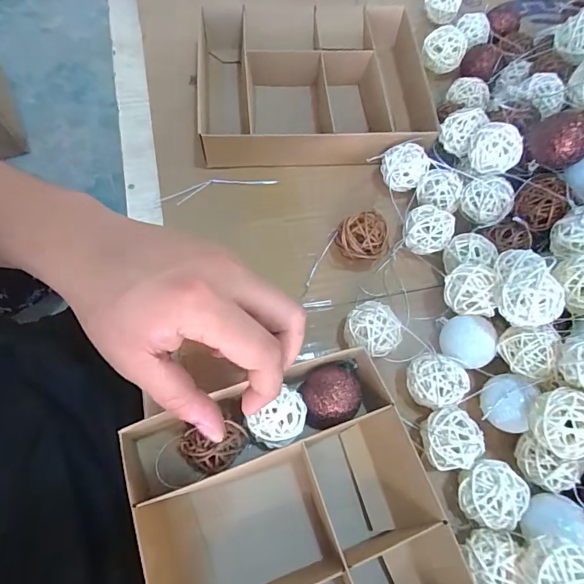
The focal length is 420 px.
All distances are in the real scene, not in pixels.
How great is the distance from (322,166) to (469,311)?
18.6cm

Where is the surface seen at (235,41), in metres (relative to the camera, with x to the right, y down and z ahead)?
(-0.058, -0.255, 0.431)

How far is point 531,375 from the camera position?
274 mm

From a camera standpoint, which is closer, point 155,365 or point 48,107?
point 155,365

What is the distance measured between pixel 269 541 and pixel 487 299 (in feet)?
0.703

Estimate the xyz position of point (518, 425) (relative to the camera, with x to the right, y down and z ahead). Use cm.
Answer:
(14.8, 8.8, 27.6)

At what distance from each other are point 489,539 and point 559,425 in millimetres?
80

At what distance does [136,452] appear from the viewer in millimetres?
282

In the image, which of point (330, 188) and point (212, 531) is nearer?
point (212, 531)

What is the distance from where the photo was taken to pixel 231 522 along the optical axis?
27.1cm

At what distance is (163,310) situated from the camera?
20.0 cm

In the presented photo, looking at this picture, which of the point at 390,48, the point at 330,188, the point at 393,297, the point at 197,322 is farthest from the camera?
the point at 390,48

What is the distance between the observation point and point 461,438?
0.266m

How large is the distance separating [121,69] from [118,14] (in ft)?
0.258

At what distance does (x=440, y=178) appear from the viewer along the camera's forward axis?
351 millimetres

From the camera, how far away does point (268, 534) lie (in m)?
0.270

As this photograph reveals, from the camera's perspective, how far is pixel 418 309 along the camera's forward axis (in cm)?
33.6

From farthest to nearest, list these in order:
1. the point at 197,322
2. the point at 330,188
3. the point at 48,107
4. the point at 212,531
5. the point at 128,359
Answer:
the point at 48,107
the point at 330,188
the point at 212,531
the point at 128,359
the point at 197,322

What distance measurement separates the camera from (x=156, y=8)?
17.01 inches

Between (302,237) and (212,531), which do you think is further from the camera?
(302,237)

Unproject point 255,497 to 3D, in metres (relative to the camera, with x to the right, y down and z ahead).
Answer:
(-0.024, 0.135, 0.277)

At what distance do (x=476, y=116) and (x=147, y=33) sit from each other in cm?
33.8

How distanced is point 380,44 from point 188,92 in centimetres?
21.2
